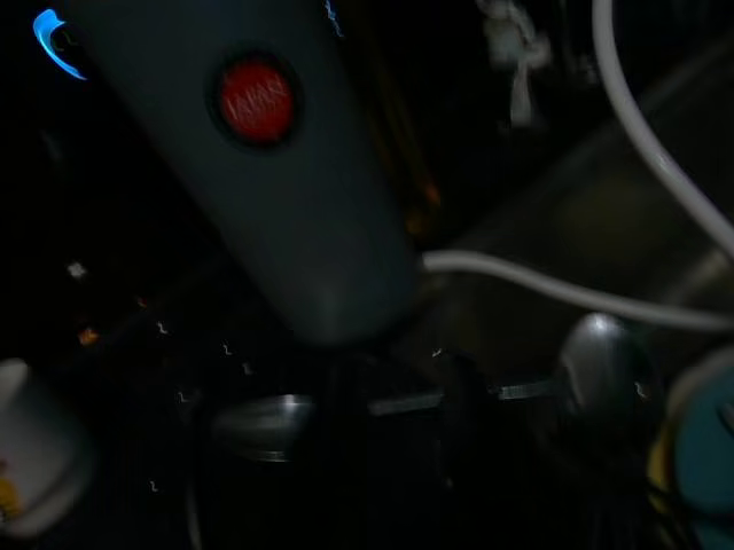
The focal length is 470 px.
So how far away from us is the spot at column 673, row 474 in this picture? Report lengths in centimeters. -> 28.7
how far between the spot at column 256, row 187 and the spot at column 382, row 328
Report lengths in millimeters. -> 126
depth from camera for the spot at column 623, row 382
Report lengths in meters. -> 0.184
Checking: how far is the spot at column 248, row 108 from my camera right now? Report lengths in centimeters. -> 22.4
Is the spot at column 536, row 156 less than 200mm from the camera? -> no
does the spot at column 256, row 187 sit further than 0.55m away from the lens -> no
